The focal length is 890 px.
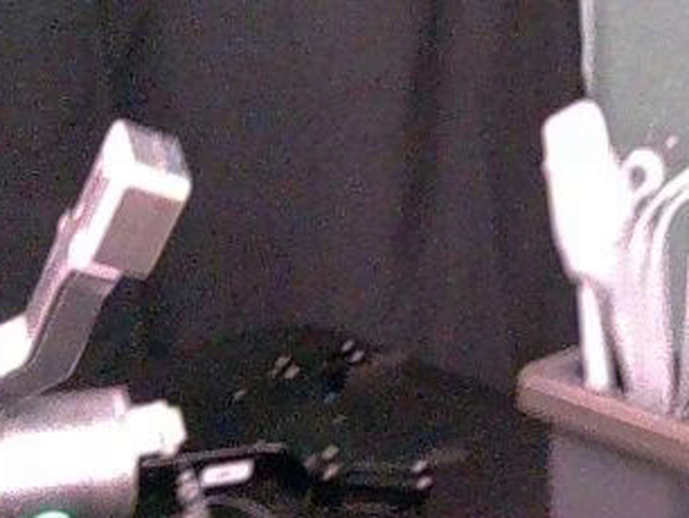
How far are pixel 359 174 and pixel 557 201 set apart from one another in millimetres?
605

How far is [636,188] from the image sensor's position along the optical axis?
13.63 inches

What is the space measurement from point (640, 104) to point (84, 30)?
547mm

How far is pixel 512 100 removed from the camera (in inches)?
36.40

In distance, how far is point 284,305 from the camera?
0.93 metres

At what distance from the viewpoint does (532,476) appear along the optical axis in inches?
23.11

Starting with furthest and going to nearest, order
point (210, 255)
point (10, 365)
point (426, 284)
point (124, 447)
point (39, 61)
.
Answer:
point (426, 284) → point (210, 255) → point (39, 61) → point (124, 447) → point (10, 365)

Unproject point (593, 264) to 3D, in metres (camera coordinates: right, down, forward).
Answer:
(0.090, 0.002, 0.313)

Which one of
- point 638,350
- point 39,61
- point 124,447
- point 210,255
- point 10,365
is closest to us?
point 638,350

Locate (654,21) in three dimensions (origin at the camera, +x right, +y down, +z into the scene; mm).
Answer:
(316, -243, 875)

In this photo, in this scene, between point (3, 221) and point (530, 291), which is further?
point (530, 291)

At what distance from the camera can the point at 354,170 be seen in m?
0.91

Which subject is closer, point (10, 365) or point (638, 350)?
point (638, 350)

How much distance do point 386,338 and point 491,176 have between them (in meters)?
0.21

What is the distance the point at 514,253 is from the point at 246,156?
1.030 ft

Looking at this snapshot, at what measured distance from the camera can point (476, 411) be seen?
0.70 meters

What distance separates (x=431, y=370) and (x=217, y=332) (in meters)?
0.23

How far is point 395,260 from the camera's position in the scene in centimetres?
95.2

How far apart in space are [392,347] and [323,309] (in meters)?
0.09

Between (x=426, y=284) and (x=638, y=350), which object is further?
(x=426, y=284)

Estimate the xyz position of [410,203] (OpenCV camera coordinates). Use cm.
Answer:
(7.2, -5.9, 94.1)

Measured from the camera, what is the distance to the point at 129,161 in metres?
0.31

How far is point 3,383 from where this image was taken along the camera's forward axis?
364 millimetres
